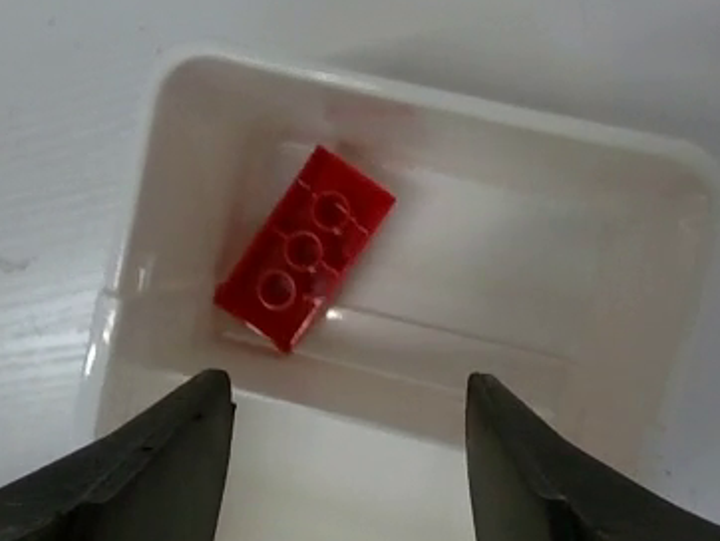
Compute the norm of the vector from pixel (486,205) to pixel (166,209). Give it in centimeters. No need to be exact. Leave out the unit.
11
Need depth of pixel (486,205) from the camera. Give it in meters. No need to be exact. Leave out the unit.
0.27
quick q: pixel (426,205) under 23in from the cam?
yes
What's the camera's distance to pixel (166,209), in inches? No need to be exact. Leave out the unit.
8
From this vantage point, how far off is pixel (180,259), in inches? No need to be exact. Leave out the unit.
9
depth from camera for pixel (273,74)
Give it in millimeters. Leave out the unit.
191
